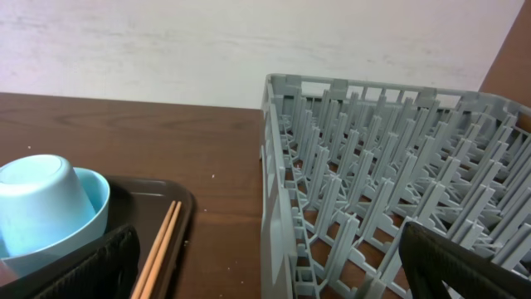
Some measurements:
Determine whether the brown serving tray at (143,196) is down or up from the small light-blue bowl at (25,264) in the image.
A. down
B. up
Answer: B.
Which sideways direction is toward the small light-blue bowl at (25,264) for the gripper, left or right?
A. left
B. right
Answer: A.
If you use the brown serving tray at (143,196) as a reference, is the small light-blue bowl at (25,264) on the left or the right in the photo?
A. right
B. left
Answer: B.
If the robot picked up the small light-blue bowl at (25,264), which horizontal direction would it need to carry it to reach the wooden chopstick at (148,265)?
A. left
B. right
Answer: B.
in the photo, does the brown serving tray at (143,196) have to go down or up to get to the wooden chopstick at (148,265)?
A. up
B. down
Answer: B.
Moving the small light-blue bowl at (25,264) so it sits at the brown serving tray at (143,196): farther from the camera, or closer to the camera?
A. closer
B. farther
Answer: B.
